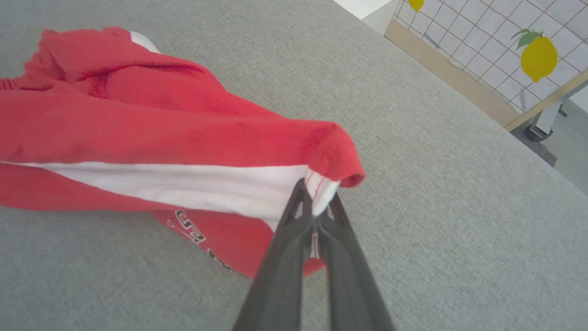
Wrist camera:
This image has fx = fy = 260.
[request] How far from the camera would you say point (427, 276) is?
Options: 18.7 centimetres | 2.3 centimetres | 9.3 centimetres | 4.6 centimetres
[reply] 18.7 centimetres
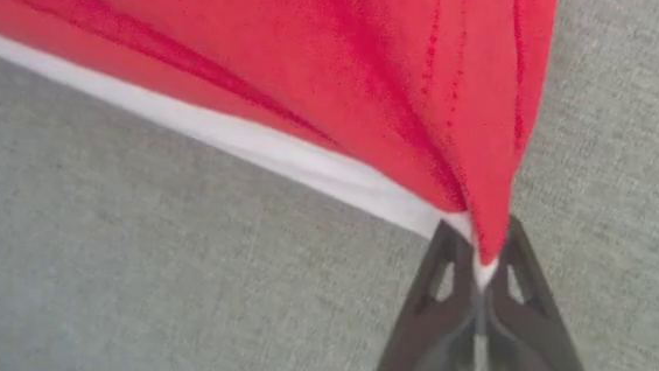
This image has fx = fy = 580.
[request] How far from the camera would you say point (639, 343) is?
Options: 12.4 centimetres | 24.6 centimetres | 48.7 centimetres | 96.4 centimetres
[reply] 12.4 centimetres
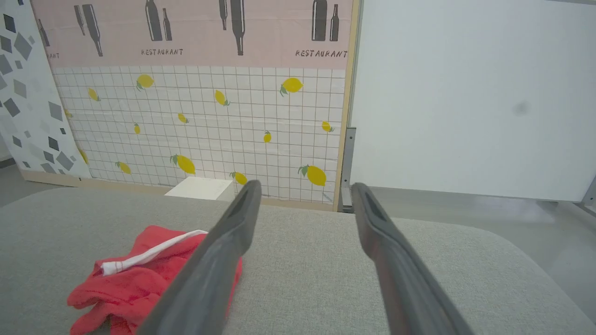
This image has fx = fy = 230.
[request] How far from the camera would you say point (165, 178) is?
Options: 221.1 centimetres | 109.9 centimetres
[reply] 109.9 centimetres
